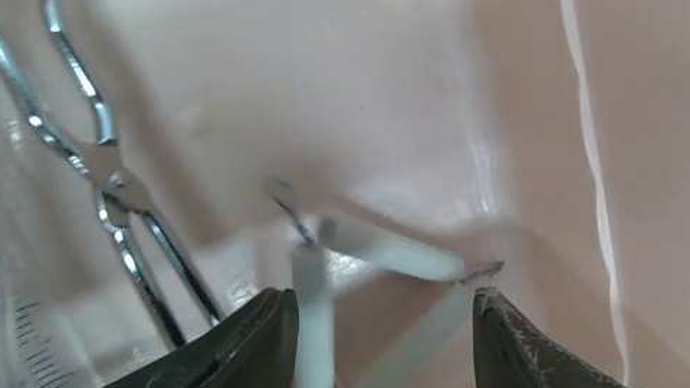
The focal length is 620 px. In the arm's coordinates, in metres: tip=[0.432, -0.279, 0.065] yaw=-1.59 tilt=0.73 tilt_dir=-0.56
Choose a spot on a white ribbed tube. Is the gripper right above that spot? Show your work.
White ribbed tube: pixel (367, 242)
Spot straight below the gripper: (334, 255)
Gap right in the image: about 0.010 m
Gap up in the image: about 0.003 m
Image right, in the arm's axes = (cos(yaw), sin(yaw)) = (cos(-1.59), sin(-1.59)) = (-0.019, -1.000)
Image up, in the arm's axes = (-sin(yaw), cos(yaw)) = (1.000, -0.019)
Move = gap right * image right + gap up * image up = 0.010 * (-0.019, -1.000) + 0.003 * (1.000, -0.019) = (0.003, -0.010) m
Target = tip + move = (0.432, -0.279) + (0.003, -0.010) = (0.435, -0.289) m
Length of the move = sqrt(0.003^2 + (-0.010)^2) = 0.010 m
Lined up (within 0.02 m)? 0.010 < 0.02, so yes
